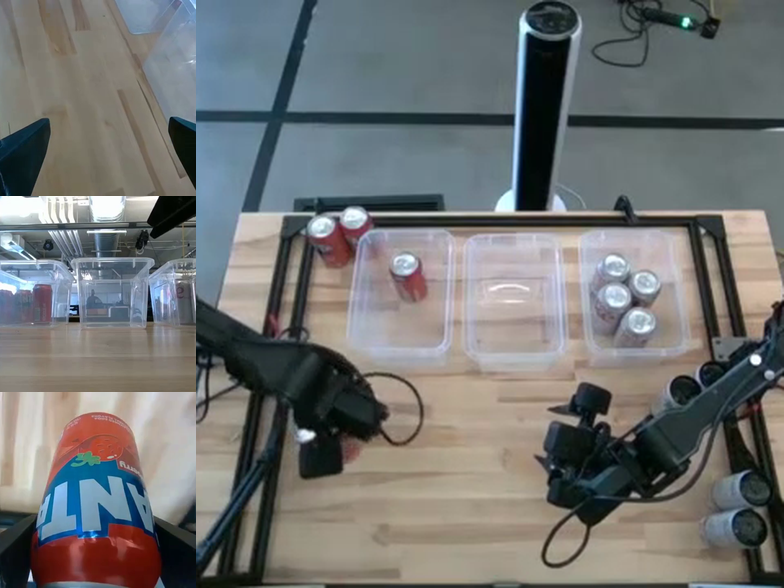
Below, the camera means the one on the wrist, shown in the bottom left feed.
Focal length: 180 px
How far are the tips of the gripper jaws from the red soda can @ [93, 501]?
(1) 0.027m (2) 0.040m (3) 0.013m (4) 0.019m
2
